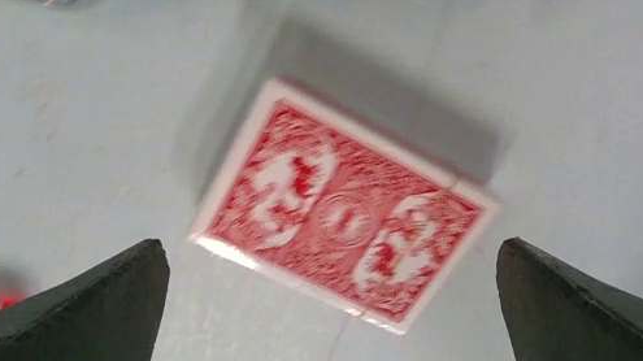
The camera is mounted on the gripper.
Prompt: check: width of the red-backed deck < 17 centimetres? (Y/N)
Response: Y.

